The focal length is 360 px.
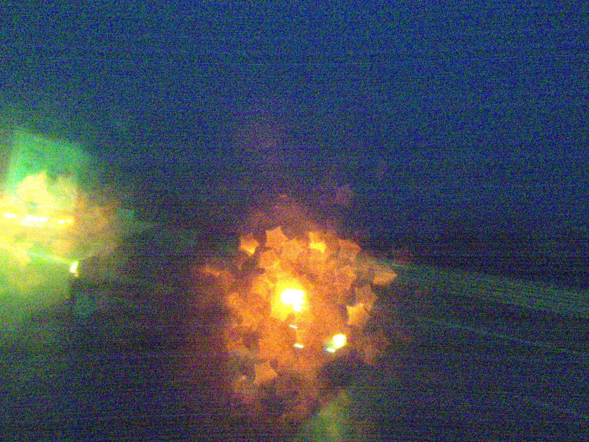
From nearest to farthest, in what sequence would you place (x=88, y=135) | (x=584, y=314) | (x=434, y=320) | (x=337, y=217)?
(x=337, y=217), (x=434, y=320), (x=584, y=314), (x=88, y=135)

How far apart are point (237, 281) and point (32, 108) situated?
13507 mm

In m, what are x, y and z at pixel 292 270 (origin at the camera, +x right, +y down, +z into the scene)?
(-0.02, 0.41, 3.10)

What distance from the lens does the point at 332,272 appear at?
9.91ft

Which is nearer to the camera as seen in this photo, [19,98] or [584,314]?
[584,314]

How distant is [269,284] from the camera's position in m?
3.19

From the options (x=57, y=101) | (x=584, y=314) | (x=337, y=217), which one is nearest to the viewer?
(x=337, y=217)

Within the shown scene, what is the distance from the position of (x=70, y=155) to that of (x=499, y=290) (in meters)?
15.6

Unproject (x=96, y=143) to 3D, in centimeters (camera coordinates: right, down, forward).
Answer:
(-819, -309, 1478)

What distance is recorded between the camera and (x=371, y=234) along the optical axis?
3.05 m

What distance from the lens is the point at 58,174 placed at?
13.6m

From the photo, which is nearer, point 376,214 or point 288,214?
point 376,214

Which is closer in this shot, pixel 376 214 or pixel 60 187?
pixel 376 214

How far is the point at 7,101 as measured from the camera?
39.8ft

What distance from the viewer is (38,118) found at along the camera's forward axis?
1282cm

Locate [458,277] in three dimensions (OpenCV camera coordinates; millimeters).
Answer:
(4971, 1653, 11224)

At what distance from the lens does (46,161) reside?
1318cm

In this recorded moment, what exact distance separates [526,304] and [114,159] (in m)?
15.6

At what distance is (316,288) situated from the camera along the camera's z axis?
3.02 meters

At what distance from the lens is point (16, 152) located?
12.5 m

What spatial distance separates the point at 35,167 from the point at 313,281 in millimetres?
13900

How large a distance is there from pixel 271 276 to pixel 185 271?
36.3 inches

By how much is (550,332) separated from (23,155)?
17286 mm
